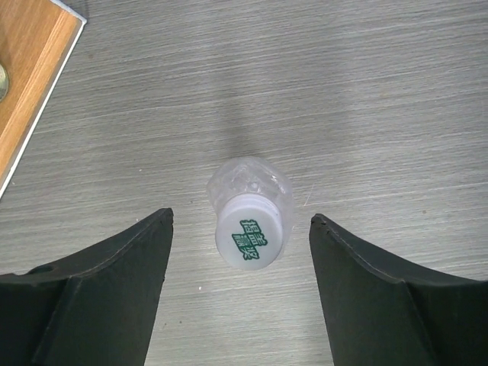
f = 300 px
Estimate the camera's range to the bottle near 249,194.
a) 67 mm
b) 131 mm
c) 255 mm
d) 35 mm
b
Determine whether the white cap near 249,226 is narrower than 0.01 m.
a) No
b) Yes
a
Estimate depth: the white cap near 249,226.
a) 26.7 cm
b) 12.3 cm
b
